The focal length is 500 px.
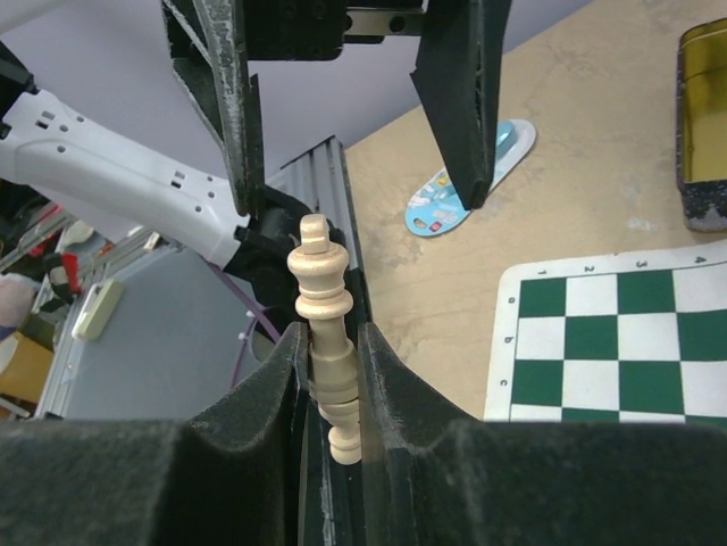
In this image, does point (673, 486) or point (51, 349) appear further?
point (51, 349)

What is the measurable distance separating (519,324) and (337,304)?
314 millimetres

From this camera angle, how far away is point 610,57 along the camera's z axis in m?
0.53

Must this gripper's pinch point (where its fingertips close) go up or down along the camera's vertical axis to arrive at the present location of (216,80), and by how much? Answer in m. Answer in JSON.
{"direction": "up", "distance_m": 0.065}

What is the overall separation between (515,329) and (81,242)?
1.05 meters

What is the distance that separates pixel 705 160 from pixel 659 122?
0.211 feet

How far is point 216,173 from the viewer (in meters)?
0.74

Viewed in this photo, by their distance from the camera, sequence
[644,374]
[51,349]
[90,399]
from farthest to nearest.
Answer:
[51,349], [90,399], [644,374]

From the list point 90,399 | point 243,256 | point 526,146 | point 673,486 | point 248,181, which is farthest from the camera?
point 90,399

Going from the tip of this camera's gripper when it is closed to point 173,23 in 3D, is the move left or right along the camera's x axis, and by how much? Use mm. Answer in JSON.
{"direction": "left", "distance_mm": 54}

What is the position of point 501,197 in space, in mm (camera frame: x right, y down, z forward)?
(137, -76, 502)

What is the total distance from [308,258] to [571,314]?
1.056 ft

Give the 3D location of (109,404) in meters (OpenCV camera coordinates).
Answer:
(-0.346, 0.178, 0.649)

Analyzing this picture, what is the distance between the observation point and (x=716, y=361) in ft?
1.07

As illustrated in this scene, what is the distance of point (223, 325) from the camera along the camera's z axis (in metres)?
0.61

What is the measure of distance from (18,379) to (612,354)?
2.60m

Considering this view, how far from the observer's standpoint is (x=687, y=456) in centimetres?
3.3

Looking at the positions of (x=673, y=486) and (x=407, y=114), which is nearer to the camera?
(x=673, y=486)

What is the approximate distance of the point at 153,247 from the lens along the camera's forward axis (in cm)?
82.8

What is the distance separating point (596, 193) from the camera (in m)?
0.45

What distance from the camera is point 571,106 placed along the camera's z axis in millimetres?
521

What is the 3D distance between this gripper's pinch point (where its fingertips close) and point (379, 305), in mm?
361

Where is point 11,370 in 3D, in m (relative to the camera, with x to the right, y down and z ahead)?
(-1.632, 0.450, 2.182)

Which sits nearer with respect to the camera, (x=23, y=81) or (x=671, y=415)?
(x=671, y=415)

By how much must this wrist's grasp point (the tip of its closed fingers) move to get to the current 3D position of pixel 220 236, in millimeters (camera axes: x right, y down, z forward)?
(-111, -49, 261)

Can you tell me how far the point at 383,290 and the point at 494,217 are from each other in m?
0.13

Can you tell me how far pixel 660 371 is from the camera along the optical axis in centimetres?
34.1
